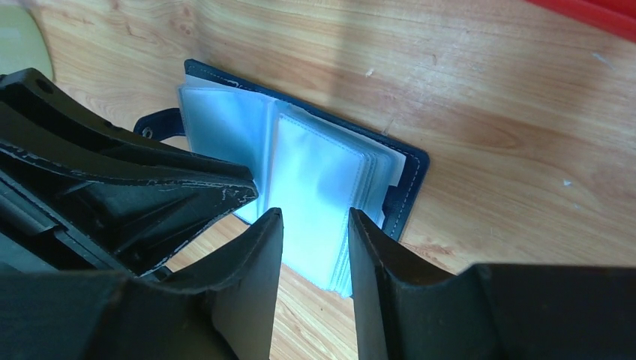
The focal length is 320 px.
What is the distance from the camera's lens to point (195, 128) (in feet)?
0.630

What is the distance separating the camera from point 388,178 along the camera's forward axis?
0.467ft

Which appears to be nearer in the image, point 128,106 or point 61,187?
point 61,187

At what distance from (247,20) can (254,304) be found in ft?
0.473

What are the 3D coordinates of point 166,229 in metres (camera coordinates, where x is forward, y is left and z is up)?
(0.178, 0.082, -0.028)

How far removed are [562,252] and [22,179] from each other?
206 mm

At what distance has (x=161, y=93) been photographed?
9.67 inches

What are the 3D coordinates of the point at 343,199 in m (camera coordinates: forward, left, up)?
(0.154, -0.014, -0.010)

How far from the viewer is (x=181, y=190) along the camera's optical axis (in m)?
0.167

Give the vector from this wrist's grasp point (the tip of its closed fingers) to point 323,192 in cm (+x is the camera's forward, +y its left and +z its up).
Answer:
(1.2, -1.0, 1.1)

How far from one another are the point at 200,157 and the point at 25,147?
7.9 cm

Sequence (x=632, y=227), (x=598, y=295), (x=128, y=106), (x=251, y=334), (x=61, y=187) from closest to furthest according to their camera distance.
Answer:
1. (x=598, y=295)
2. (x=251, y=334)
3. (x=632, y=227)
4. (x=61, y=187)
5. (x=128, y=106)

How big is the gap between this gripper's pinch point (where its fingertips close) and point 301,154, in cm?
3.2

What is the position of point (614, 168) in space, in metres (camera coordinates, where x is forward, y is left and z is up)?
(0.100, -0.094, 0.003)

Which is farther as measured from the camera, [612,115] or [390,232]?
[390,232]

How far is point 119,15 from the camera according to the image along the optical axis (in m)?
0.241

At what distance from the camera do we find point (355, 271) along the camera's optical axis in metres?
0.114

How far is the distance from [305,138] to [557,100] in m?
0.097

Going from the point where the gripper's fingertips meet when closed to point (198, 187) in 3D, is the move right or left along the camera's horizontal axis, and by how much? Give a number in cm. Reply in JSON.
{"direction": "left", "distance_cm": 5.6}

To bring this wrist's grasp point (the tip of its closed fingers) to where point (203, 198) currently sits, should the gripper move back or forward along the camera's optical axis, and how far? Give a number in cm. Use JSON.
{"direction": "forward", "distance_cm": 2.7}

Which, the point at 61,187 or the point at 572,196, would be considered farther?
the point at 61,187

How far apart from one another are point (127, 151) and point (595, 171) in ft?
0.648

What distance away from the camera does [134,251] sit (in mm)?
171

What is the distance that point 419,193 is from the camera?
5.68 inches

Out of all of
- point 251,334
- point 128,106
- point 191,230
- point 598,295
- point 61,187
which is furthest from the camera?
point 128,106

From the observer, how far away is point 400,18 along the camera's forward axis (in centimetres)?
12.2

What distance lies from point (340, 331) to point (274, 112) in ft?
0.498
